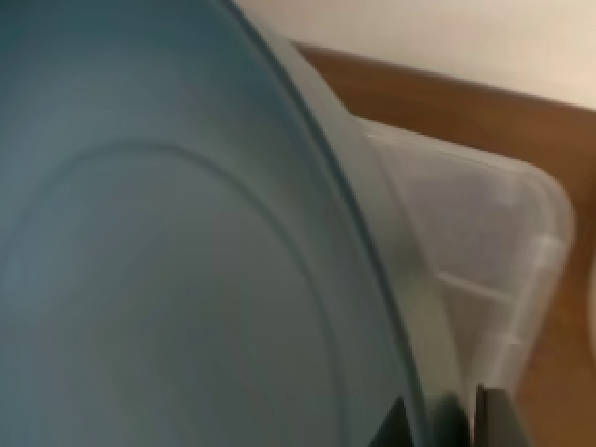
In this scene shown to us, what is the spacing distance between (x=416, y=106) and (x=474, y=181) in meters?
0.192

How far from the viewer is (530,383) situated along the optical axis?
0.363 metres

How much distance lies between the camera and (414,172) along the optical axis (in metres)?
0.312

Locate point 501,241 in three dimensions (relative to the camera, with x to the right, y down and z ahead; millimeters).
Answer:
(104, 9, 331)

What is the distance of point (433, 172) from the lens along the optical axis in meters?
0.304

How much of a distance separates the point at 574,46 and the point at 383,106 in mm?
146

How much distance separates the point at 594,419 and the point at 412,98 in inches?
9.84

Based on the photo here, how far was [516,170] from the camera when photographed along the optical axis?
27.4 centimetres

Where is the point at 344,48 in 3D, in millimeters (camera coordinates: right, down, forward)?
(36, -134, 511)

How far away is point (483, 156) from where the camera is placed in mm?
283

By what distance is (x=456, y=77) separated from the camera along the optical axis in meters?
0.472

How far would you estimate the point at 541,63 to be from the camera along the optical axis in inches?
16.18

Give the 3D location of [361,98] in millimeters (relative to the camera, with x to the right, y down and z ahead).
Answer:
(47, -92, 492)

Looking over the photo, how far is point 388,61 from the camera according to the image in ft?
1.637

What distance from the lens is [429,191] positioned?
0.324 metres
